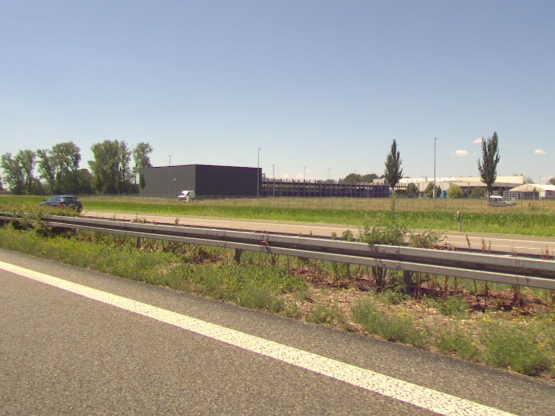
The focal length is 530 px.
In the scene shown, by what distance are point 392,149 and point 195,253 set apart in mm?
65899

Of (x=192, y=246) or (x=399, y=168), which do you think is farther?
(x=399, y=168)

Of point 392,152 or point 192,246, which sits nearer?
point 192,246

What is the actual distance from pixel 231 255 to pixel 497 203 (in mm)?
67796

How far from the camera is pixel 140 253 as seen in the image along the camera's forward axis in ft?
40.3

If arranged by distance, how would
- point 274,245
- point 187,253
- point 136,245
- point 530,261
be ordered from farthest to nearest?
point 136,245 → point 187,253 → point 274,245 → point 530,261

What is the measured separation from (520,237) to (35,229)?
59.8 feet

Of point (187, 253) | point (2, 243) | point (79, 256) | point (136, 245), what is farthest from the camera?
point (2, 243)

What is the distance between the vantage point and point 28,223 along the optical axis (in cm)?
1743

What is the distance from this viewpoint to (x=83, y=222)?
48.7ft

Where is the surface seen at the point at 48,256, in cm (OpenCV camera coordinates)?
(-489, 100, 1248)

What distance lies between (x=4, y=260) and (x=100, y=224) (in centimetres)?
248

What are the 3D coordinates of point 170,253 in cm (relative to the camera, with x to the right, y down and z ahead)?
(-216, 90, 1153)

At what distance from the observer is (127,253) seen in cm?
1185

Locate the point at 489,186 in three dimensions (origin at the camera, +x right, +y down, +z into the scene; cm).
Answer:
(2630, -254, 6312)

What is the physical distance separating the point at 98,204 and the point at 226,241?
1223 inches

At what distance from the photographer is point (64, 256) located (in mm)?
12170

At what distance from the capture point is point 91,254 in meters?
11.7

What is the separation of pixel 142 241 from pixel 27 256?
2.36 metres

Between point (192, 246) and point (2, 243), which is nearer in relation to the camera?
point (192, 246)

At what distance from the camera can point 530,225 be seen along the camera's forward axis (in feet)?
96.2

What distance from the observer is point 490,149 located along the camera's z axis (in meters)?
63.3

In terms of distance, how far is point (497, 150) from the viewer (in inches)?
2480
